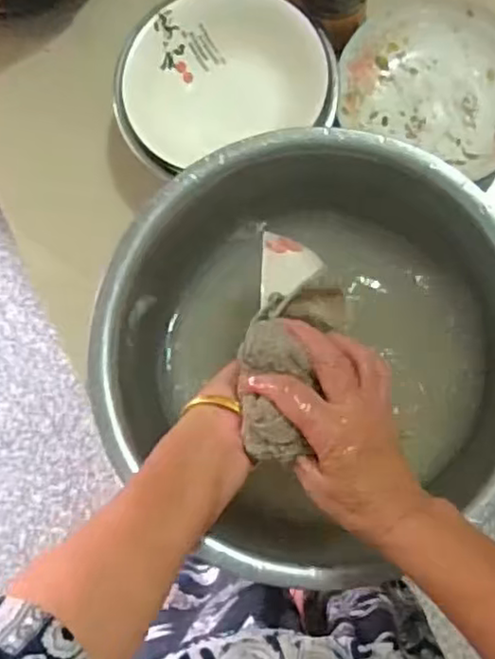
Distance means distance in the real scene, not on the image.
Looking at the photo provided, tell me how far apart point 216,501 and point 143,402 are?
182 mm

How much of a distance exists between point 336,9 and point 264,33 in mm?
65

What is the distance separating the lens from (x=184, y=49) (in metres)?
0.593

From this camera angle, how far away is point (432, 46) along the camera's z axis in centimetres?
58.7

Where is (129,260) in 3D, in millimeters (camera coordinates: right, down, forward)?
(-90, -53, 512)

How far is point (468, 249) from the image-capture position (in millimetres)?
522

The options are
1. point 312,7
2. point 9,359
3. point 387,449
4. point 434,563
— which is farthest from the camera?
point 9,359

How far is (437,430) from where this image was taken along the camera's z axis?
0.536 meters

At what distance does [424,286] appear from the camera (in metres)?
0.565

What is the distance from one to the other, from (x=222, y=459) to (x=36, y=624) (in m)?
0.141

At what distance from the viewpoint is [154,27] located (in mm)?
572

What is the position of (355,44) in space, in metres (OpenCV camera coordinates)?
(0.098, -0.256, 0.587)

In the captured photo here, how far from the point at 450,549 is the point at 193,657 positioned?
190 mm

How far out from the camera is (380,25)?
1.919ft

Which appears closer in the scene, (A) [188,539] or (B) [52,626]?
(B) [52,626]

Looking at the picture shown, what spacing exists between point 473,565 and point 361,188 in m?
0.357

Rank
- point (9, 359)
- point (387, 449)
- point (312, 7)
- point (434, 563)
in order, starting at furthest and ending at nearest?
point (9, 359)
point (312, 7)
point (387, 449)
point (434, 563)

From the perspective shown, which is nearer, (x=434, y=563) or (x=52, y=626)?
(x=52, y=626)

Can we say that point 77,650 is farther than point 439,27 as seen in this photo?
No

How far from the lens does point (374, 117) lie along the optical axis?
0.592 meters

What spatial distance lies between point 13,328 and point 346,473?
38.21 inches

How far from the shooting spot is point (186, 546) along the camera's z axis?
0.367 metres

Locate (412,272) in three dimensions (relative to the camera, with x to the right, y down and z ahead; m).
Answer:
(0.148, -0.051, 0.572)
